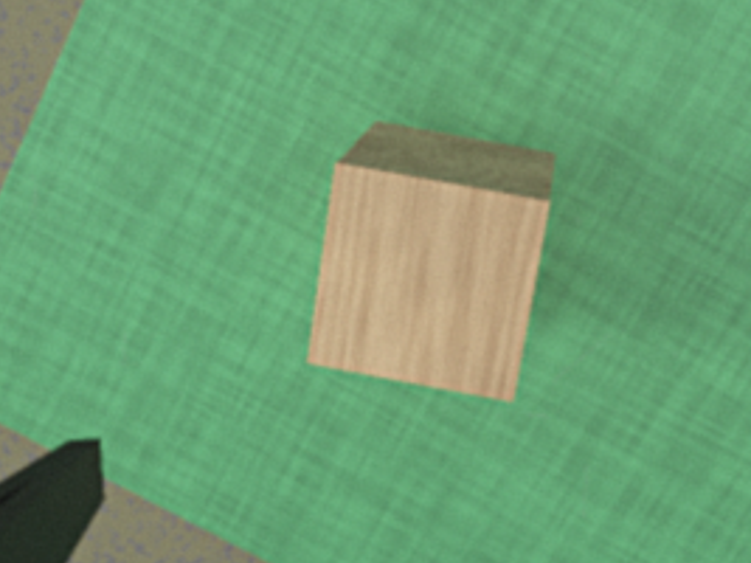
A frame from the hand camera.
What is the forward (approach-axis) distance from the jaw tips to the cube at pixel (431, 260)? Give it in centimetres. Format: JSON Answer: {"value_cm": 10.0}
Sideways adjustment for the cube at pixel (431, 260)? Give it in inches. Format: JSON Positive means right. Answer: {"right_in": -0.6}
